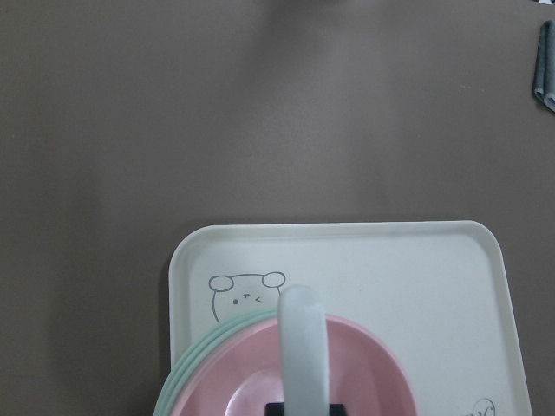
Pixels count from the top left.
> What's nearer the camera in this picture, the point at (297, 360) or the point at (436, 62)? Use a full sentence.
Comparing the point at (297, 360) and the point at (436, 62), the smaller distance from the camera belongs to the point at (297, 360).
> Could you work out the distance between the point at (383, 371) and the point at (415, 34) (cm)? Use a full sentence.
The point at (383, 371) and the point at (415, 34) are 35.8 cm apart.
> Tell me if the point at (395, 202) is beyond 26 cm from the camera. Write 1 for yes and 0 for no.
1
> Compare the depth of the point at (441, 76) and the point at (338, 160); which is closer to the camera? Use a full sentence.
Checking the point at (441, 76) against the point at (338, 160), the one with less depth is the point at (338, 160).
